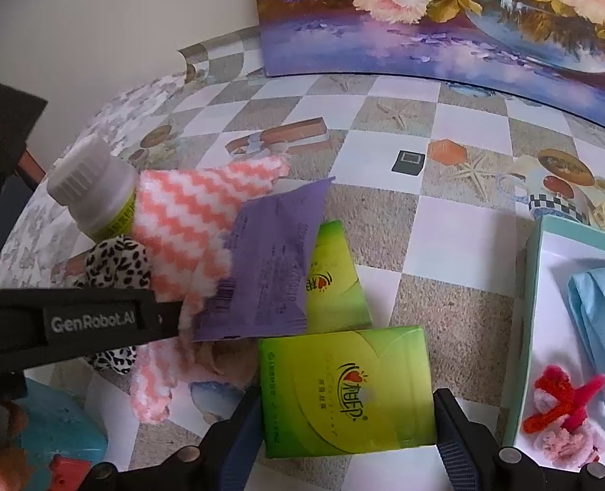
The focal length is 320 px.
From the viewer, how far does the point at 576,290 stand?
123 millimetres

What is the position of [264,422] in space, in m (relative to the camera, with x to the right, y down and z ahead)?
(-0.015, 0.061, 0.099)

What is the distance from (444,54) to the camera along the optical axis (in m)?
0.26

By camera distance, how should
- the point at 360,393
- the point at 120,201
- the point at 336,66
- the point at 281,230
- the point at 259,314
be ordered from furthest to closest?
1. the point at 336,66
2. the point at 120,201
3. the point at 281,230
4. the point at 259,314
5. the point at 360,393

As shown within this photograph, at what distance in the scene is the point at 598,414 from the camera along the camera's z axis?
9.0 centimetres

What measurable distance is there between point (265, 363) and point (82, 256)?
0.27m

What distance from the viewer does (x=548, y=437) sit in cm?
8.3

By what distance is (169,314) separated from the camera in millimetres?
140

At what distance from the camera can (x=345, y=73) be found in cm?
32.1

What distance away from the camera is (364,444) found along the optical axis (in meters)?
0.09

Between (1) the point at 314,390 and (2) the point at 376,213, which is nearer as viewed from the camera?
(1) the point at 314,390

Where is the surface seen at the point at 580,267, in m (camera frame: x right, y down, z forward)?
(0.165, 0.004, 0.137)

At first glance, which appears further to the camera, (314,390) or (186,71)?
(186,71)

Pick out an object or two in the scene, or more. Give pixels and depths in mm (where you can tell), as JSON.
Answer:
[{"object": "green tissue pack", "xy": [345, 391], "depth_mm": 99}, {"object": "purple packet", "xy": [273, 281], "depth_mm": 146}, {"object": "white tray", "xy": [536, 276], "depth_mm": 118}, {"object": "flower painting", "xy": [494, 13]}, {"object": "teal box", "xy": [62, 440]}, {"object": "red scrunchie", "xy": [561, 399], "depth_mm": 92}]

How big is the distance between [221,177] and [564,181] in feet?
0.84

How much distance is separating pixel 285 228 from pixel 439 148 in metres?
0.14

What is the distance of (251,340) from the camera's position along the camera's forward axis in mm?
153

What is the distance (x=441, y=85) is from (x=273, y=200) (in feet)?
0.75
